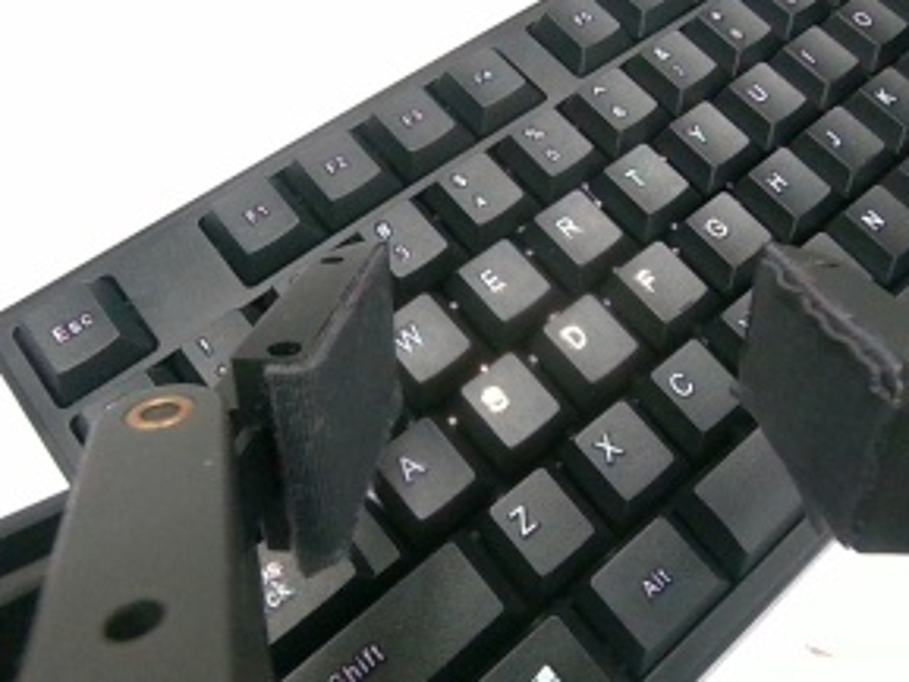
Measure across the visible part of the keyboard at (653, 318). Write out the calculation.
Actual size ≈ 12.9 cm
Opposite edges: (488, 36), (799, 567)
Apparent size = √((799 - 488)² + (567 - 36)²) = 615 px
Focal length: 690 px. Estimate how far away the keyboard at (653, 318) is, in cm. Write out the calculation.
Distance = focal length · actual size / apparent size = 690 · 12.9 / 615 = 14.5 cm
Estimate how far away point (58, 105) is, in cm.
16.5
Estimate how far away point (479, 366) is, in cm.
12.5
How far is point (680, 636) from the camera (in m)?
0.111
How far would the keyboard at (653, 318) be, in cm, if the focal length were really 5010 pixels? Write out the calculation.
Distance = focal length · actual size / apparent size = 5010 · 12.9 / 615 = 105.1 cm
